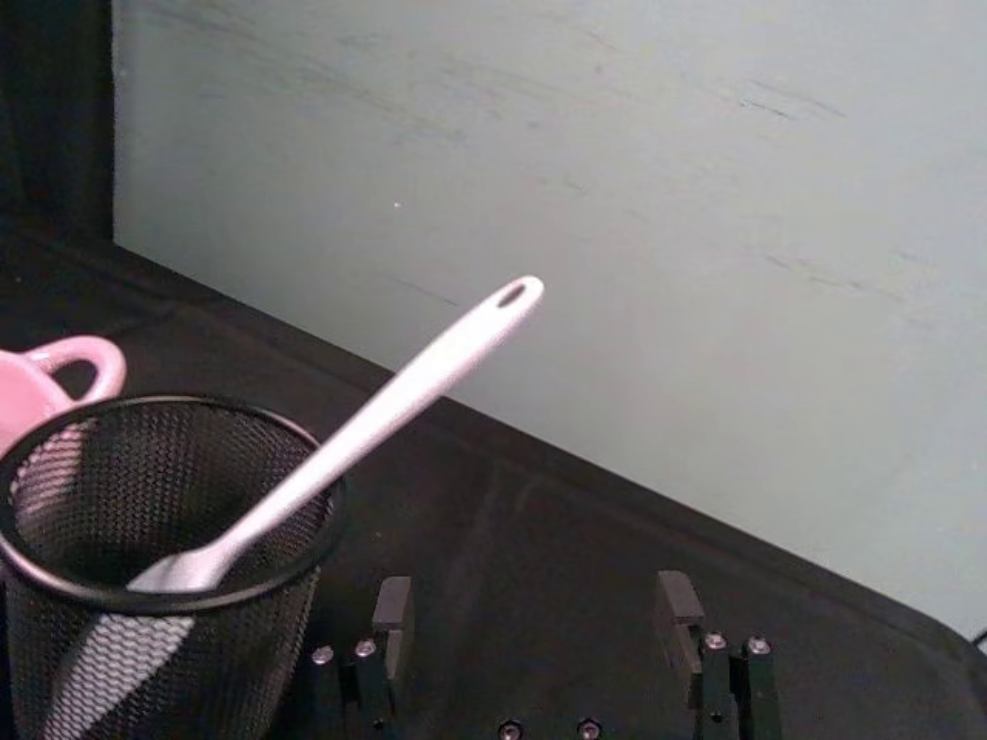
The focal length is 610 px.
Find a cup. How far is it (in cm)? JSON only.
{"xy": [33, 396], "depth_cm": 24.4}
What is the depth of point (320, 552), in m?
0.163
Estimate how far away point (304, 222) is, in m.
0.783
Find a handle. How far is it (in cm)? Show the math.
Position in the image: (460, 347)
Edge pixels: (219, 549), (540, 282)
Size in pixels = √((540 − 219)² + (549 − 282)²) = 418 px
Physical size ≈ 12.9 cm
Distance = focal length × physical size / size in pixels = 610 × 12.9 / 418 = 18.8 cm
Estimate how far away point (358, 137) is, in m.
0.721
